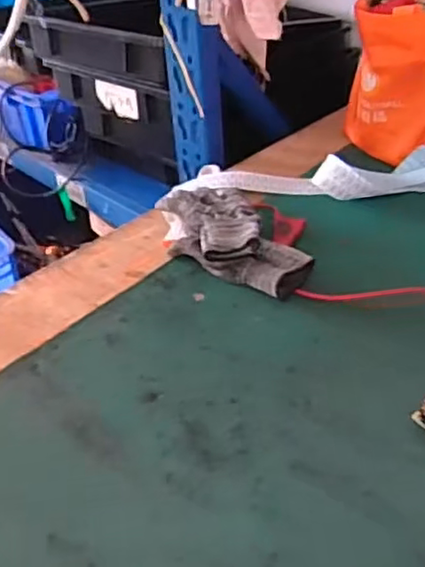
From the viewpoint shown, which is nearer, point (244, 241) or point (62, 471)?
point (62, 471)

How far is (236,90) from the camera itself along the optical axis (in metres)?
0.92

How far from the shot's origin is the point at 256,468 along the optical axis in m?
0.51

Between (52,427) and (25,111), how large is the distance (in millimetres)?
923

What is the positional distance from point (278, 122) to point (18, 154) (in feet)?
2.05

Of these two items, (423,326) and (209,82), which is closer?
(423,326)

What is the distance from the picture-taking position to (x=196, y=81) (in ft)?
2.80

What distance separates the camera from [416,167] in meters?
0.84

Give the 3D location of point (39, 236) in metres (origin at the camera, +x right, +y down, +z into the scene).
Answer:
(-0.469, -0.130, 1.751)

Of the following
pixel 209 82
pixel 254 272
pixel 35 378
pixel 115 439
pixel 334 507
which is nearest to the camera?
pixel 334 507

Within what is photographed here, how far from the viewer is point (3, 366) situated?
0.63 meters

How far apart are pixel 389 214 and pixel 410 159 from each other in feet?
0.42

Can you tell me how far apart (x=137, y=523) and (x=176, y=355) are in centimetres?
16.6

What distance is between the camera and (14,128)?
1.34 meters

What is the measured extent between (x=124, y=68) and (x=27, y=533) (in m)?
0.73

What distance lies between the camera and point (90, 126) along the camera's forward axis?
1211 millimetres

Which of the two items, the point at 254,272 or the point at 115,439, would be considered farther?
the point at 254,272

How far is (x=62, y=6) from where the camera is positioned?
1.05 m

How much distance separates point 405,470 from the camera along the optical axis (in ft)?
1.64

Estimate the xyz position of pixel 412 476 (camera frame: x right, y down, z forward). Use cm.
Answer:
(15.4, 14.7, 49.6)

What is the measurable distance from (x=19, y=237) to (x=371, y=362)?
4.675ft

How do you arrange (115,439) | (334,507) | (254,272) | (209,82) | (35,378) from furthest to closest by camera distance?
(209,82)
(254,272)
(35,378)
(115,439)
(334,507)

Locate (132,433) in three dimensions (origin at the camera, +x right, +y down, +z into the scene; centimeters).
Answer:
(-6.6, 12.4, 54.9)
